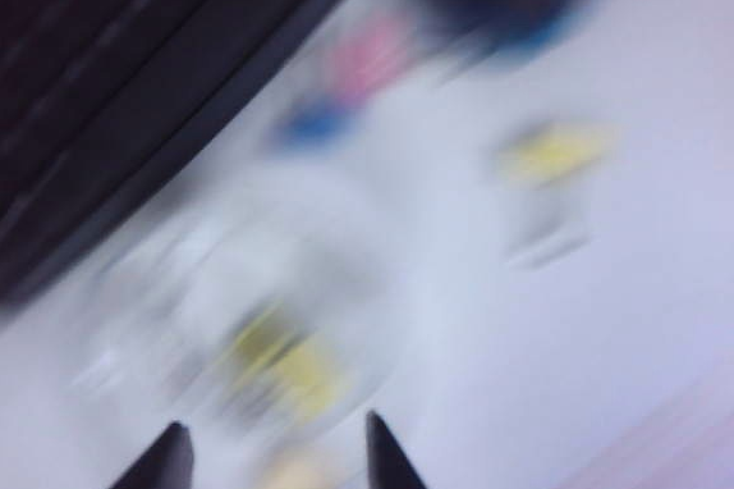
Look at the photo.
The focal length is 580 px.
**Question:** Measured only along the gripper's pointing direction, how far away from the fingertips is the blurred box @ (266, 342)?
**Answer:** About 107 mm

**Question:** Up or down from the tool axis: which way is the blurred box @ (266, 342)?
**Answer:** Down

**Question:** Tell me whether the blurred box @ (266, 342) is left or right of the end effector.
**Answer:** Left

